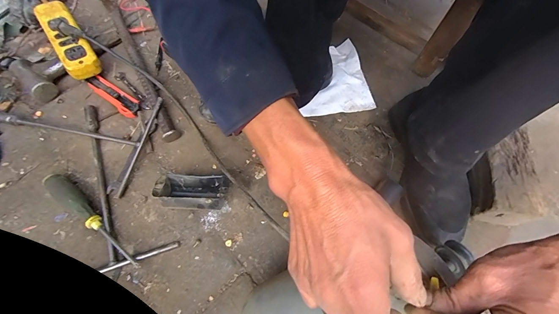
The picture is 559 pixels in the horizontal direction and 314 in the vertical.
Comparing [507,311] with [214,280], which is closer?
[507,311]

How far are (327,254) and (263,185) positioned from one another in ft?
0.916

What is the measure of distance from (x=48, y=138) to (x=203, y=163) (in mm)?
296

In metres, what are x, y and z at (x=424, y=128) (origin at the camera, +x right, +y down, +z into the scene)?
(0.183, -0.037, 0.344)

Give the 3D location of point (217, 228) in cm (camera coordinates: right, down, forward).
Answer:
(-9.5, 11.1, 42.1)

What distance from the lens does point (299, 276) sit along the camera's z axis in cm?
20.8

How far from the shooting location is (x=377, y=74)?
56.5 cm

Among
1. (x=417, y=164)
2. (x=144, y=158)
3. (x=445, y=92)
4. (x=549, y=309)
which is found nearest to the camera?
(x=549, y=309)

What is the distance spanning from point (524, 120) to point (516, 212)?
0.200m

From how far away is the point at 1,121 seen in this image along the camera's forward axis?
498 mm

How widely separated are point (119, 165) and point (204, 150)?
146mm

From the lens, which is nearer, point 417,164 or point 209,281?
point 209,281

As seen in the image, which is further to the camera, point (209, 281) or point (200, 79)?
point (209, 281)

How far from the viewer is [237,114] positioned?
204mm

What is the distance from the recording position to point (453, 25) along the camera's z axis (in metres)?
0.473

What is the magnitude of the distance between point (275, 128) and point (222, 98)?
0.154 feet

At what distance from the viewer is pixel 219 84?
0.201 meters

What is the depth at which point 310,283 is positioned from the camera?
0.629 ft

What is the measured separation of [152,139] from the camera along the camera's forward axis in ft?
1.599

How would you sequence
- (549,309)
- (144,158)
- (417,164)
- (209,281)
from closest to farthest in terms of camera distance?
1. (549,309)
2. (209,281)
3. (417,164)
4. (144,158)

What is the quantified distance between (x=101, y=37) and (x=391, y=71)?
62.2 cm

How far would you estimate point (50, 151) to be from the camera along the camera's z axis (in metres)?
0.487

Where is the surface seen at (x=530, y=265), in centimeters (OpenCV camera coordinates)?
(17.2, 7.4, 18.7)
